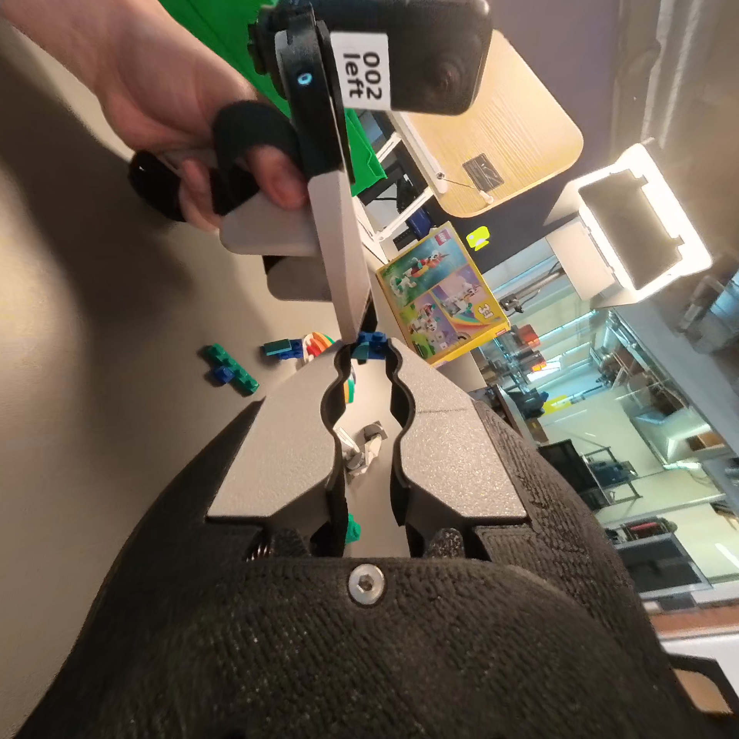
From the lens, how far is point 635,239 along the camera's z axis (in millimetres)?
456

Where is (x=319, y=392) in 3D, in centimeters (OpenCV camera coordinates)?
(-1.6, 0.7, 9.9)

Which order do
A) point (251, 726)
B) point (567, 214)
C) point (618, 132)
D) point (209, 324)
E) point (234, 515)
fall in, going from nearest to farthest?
point (251, 726) < point (234, 515) < point (209, 324) < point (567, 214) < point (618, 132)

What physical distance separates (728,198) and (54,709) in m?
4.466

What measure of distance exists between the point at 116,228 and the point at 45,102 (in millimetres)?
70

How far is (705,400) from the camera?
3699 millimetres

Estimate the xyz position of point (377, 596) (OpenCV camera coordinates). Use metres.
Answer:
(0.001, 0.037, 0.050)

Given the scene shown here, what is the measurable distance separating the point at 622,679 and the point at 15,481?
0.454 ft

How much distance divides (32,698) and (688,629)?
541.4 cm

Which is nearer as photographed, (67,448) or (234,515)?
(234,515)

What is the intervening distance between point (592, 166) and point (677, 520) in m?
5.487

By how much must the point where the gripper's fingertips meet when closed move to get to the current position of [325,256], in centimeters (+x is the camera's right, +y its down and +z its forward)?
(-1.7, -3.0, -3.3)

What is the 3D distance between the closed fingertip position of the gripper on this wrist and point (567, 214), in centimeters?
75.1

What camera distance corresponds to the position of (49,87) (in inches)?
6.18

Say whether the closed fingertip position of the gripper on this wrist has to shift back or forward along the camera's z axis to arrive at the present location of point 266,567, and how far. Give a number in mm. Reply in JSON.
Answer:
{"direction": "back", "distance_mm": 101}

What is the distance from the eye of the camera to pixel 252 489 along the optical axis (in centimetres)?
6.9

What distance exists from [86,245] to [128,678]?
16.1 cm

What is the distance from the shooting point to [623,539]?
15.645 feet

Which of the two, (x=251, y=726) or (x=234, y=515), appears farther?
(x=234, y=515)

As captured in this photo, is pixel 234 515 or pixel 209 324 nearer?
pixel 234 515

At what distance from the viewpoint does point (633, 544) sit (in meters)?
1.606

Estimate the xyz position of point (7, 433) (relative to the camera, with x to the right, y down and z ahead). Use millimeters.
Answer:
(-103, 18, 88)

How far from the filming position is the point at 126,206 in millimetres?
162

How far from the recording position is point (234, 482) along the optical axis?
0.071 metres

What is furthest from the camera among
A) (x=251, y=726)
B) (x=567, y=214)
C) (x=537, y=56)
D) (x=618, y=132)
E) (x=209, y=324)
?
(x=618, y=132)

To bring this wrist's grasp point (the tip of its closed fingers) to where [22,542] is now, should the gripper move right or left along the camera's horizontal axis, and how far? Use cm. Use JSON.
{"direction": "left", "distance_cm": 9.0}

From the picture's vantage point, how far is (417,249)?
0.502 m
